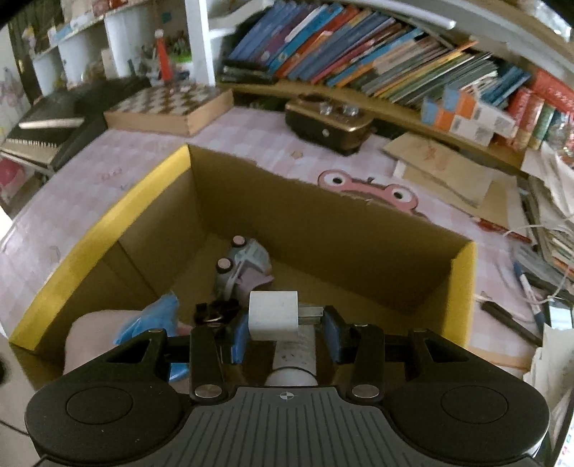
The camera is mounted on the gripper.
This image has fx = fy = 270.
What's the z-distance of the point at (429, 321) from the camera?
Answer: 165 mm
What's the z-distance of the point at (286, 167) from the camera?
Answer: 370 mm
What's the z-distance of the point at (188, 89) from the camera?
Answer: 471 mm
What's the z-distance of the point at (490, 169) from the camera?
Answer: 381 mm
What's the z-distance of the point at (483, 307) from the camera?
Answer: 236 mm
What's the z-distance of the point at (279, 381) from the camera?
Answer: 143 mm
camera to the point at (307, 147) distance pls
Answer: 401 mm
